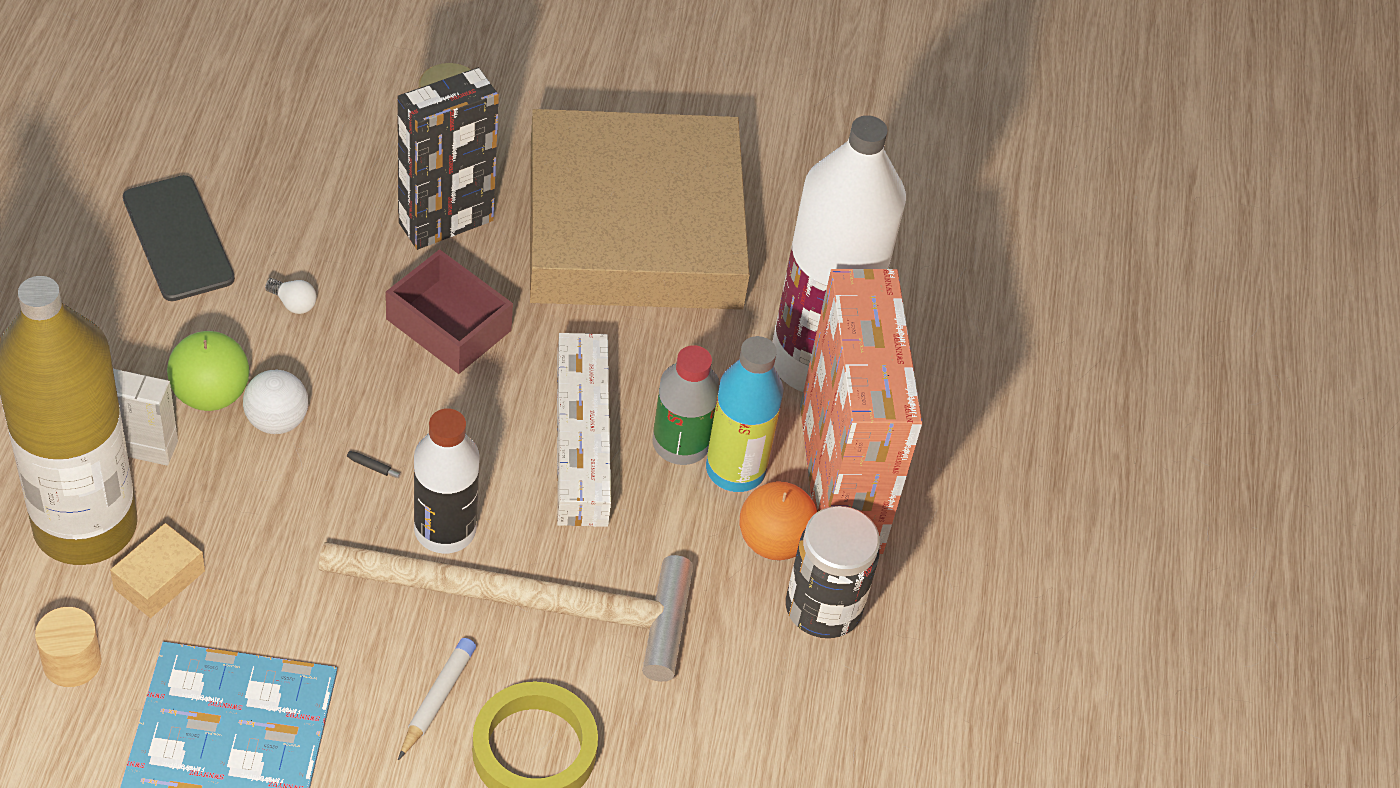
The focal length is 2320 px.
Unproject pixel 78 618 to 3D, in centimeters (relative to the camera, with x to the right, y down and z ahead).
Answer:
(-50.1, 18.1, 187.4)

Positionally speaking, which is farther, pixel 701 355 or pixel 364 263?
pixel 364 263

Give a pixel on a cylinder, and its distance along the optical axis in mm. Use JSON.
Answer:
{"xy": [68, 646], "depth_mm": 1858}

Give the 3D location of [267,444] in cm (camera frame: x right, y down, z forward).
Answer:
(-38.2, 4.5, 205.2)

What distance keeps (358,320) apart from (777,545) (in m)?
0.456

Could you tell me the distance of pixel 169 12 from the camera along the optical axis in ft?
7.730

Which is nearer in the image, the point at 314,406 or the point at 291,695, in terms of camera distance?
the point at 291,695

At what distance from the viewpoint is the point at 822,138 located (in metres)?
2.342

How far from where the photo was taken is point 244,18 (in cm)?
236.2

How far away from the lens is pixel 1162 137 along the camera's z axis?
239.0 cm

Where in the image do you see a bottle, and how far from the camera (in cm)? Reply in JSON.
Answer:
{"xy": [836, 236], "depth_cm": 197.1}

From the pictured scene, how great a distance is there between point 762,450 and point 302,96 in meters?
0.629

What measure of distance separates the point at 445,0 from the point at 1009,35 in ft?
1.948

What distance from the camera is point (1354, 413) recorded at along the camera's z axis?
219.6cm

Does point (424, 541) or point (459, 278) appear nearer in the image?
point (424, 541)

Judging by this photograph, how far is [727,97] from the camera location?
7.752 feet

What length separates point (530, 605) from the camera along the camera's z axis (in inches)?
77.30

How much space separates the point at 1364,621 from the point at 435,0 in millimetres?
1111

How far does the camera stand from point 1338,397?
7.238ft
